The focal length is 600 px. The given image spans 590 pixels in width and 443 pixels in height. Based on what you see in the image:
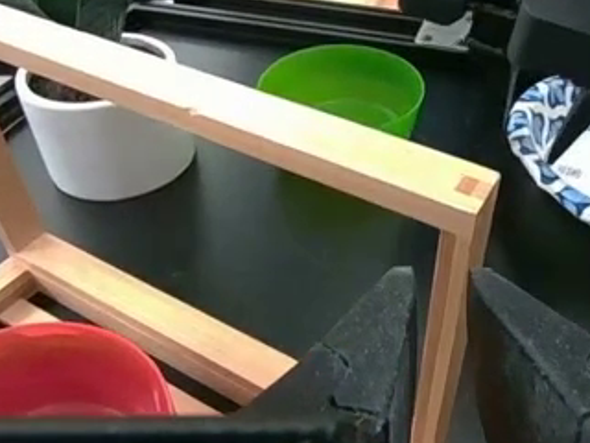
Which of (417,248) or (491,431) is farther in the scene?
(417,248)

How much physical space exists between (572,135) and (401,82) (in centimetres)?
15.7

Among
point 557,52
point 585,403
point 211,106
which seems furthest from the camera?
point 557,52

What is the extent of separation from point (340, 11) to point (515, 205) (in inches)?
12.03

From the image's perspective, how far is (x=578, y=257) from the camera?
347 millimetres

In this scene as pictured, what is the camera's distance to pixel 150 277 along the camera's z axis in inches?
14.25

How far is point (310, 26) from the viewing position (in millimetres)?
571

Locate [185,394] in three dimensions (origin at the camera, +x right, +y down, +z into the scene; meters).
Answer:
(-0.051, 0.082, 0.302)

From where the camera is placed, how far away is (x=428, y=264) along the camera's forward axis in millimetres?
352

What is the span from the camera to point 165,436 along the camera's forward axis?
0.121ft

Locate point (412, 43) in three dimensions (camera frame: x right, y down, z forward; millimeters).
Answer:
(107, -162, 526)

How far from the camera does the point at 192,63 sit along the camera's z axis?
54.2 centimetres

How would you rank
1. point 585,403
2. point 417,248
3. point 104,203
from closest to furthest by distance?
point 585,403 < point 417,248 < point 104,203

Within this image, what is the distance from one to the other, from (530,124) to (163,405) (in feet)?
0.934

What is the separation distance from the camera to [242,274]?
35.9 cm

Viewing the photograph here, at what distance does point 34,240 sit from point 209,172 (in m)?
0.122

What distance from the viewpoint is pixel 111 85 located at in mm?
197

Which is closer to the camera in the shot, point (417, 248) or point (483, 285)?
point (483, 285)

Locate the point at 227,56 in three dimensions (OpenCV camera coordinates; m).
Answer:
(-0.059, -0.150, 0.548)

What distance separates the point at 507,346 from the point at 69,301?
0.301m

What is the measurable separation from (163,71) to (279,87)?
259 millimetres

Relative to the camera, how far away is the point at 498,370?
3.20 inches

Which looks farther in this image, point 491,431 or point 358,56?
point 358,56
